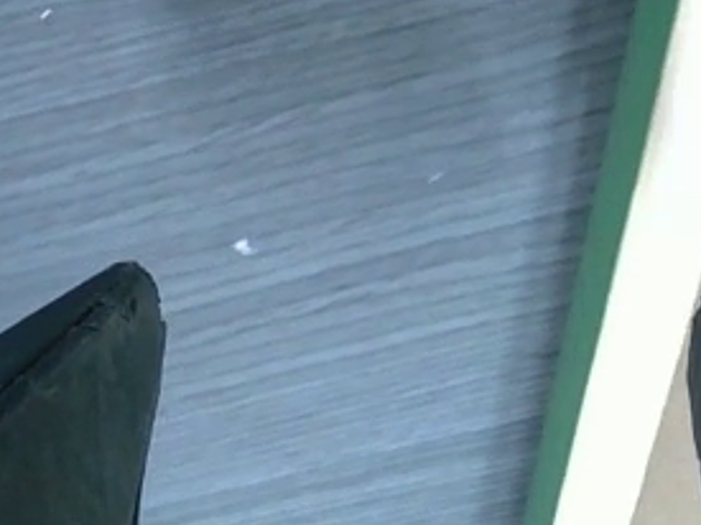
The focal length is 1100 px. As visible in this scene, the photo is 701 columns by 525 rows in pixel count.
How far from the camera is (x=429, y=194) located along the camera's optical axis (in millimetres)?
192

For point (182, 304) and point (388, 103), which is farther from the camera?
point (182, 304)

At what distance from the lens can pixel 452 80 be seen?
0.180 metres

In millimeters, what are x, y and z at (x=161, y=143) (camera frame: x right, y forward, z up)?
(-31, 186, 20)

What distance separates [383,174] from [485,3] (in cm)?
3.5

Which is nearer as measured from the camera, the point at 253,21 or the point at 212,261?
the point at 253,21

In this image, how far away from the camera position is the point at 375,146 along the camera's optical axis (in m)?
0.187

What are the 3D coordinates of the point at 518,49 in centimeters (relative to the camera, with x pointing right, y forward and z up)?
(2.8, 17.6, 3.5)

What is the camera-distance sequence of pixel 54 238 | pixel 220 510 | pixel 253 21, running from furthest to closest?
pixel 220 510 → pixel 54 238 → pixel 253 21

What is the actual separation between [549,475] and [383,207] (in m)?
0.068

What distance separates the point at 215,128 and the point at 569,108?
0.195 feet

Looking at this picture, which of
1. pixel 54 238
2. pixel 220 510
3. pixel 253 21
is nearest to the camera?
pixel 253 21

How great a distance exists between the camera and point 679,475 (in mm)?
224

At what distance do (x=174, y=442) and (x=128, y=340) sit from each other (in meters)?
0.093

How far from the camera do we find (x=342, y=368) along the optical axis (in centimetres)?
21.4

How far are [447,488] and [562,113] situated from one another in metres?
0.088

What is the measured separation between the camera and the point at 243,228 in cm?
19.6

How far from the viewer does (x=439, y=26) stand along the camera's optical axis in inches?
6.86

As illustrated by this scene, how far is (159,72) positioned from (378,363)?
0.230 ft

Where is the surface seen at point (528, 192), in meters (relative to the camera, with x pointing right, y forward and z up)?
(0.032, 0.192, 0.012)

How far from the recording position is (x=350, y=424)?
222 mm

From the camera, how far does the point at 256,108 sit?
18.2 cm
